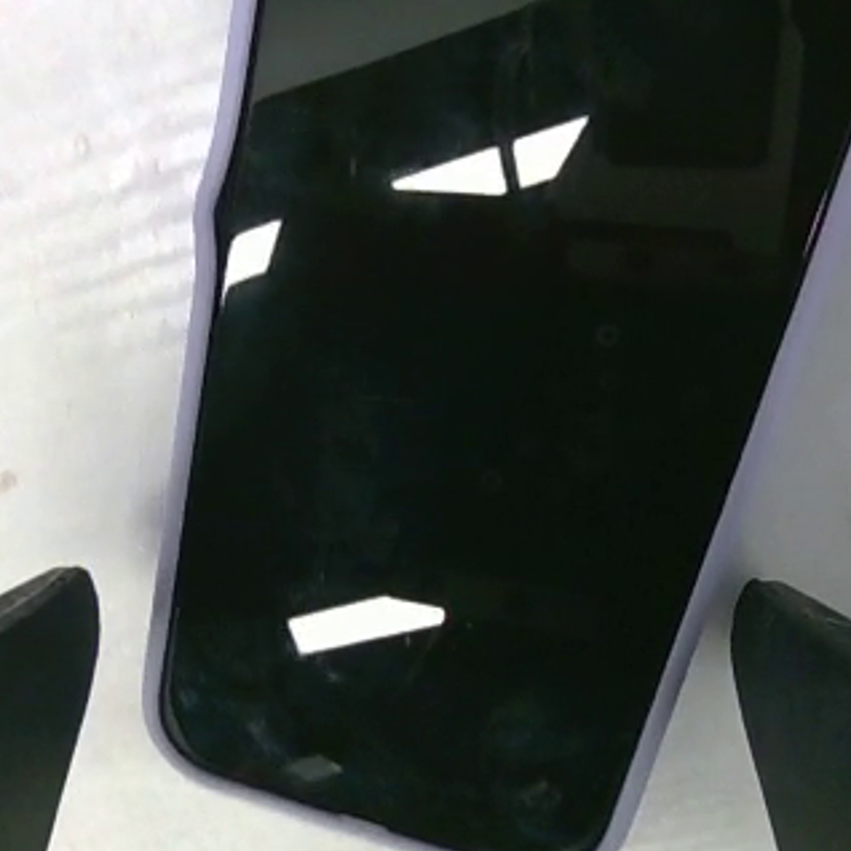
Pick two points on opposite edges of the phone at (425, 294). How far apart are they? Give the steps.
Actual size ~ 6.9 cm
Opposite edges: (217, 257), (775, 358)
Size in pixels = sqrt((775 - 217)**2 + (358 - 257)**2) = 567 px
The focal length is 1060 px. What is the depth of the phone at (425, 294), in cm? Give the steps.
Distance = focal length * actual size / size in pixels = 1060 * 6.9 / 567 = 12.9 cm
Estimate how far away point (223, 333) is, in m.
0.135
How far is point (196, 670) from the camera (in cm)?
15.1
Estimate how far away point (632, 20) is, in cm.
11.6
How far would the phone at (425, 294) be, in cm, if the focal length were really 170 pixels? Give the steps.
Distance = focal length * actual size / size in pixels = 170 * 6.9 / 567 = 2.1 cm
